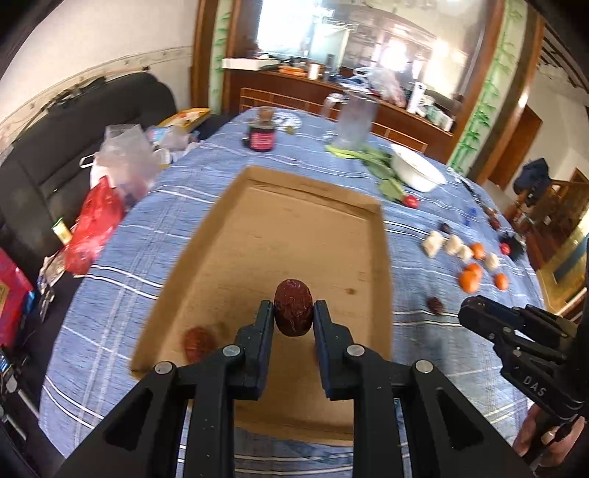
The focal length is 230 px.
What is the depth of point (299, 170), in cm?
39.4
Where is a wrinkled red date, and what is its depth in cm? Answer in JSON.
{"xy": [293, 307], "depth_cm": 11.4}
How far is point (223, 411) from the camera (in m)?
0.048
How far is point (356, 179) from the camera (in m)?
0.404
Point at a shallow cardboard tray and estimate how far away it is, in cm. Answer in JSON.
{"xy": [295, 235], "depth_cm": 28.7}
